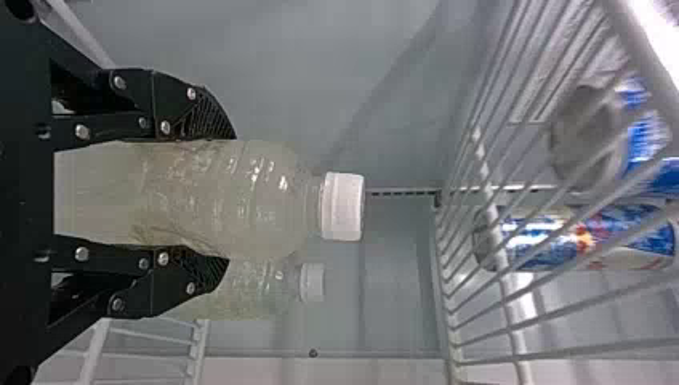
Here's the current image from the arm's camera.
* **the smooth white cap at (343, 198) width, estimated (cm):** 1.8
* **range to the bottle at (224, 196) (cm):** 13.8
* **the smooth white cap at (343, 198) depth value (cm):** 14.9
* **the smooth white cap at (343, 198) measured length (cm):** 3.0
